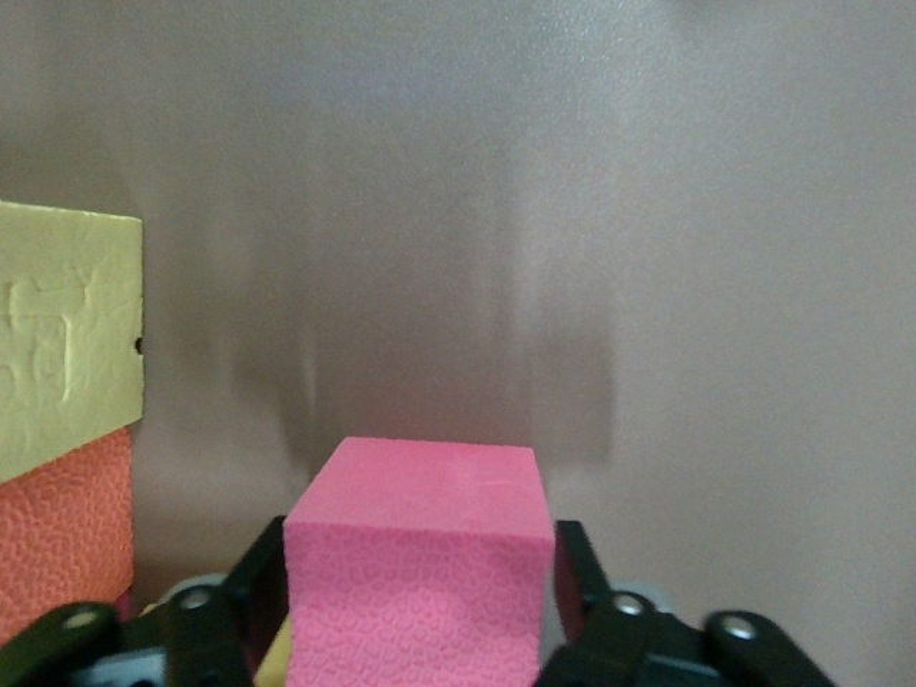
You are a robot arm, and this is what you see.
If I crop a thin strip at a time from the left side, which of the deep pink-red block at (415, 544) or the yellow block at (65, 337) stays in the picture longer? -> the deep pink-red block
From the camera, which is not to the right of the other, the yellow block at (65, 337) or the deep pink-red block at (415, 544)? -> the yellow block
If pixel rows were numbered from the bottom of the photo upward, which of the deep pink-red block at (415, 544) or the yellow block at (65, 337) would sit on a lower-numbered row? -> the deep pink-red block
